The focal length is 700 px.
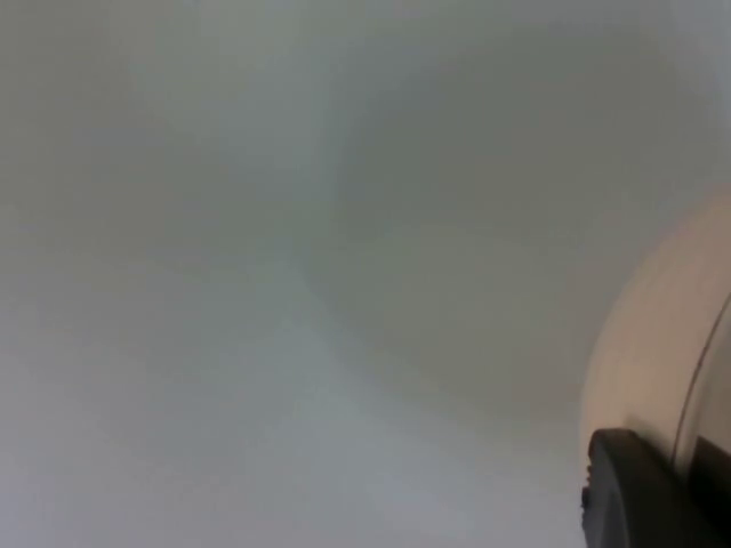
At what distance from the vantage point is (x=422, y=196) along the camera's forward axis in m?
0.209

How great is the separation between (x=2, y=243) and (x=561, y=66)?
166 millimetres

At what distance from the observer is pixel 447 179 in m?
0.210

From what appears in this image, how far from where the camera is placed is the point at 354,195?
0.670 ft

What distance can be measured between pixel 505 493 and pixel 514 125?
0.118 m

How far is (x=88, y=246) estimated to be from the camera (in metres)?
0.188

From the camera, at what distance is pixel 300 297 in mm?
204

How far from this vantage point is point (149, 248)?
0.629ft

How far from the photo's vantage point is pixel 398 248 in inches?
8.25

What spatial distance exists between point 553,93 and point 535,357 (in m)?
0.083

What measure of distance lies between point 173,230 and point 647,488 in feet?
0.460

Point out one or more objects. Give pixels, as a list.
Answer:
- cream bowl wall (657, 330)

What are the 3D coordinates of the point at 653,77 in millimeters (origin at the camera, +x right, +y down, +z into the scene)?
(91, -67, 226)

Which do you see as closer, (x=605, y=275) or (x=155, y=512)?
(x=155, y=512)

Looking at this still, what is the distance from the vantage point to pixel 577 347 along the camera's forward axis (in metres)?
0.230

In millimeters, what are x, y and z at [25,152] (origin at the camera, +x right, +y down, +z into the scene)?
(-88, -34, 181)

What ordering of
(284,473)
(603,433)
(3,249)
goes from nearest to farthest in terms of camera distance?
(603,433) → (3,249) → (284,473)

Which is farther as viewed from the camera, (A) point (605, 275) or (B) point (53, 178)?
(A) point (605, 275)
